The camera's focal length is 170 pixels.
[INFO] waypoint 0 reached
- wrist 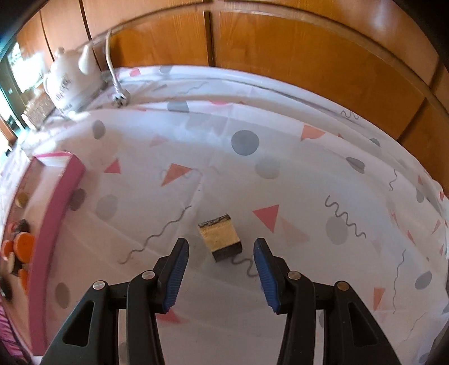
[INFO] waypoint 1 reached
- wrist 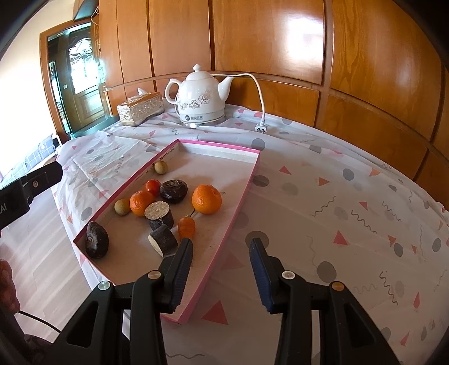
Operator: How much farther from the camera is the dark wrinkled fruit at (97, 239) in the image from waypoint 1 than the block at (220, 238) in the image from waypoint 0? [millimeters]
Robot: 54
